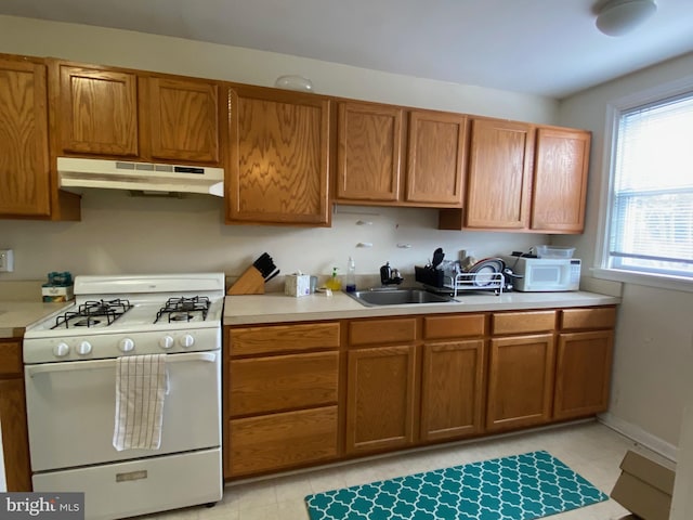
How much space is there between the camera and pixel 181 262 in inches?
90.4

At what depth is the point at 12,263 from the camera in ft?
6.72

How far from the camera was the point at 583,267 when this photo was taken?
2.83 meters

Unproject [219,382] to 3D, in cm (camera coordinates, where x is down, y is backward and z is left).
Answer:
(60, -174, 62)

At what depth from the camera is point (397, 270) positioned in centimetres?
272

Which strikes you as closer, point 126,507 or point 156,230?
point 126,507

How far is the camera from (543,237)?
310cm

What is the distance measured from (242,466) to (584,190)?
118 inches

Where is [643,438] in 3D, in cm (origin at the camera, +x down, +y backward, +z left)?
(119, -239, -198)

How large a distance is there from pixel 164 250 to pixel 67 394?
96cm

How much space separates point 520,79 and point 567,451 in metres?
2.59

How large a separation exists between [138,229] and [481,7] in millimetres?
2274

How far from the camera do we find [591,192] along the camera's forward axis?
278 centimetres

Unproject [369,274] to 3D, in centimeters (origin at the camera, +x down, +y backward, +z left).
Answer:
(11, -266, -17)

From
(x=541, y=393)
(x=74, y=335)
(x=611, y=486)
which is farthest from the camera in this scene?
(x=541, y=393)

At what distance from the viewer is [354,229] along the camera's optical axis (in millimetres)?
2613

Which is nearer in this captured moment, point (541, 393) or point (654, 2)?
point (654, 2)

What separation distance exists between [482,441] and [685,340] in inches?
54.9

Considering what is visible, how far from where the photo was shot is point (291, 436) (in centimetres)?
192

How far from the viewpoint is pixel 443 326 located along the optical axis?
2.16m

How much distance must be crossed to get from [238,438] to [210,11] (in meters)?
2.23

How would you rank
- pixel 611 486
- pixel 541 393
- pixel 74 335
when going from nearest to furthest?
1. pixel 74 335
2. pixel 611 486
3. pixel 541 393
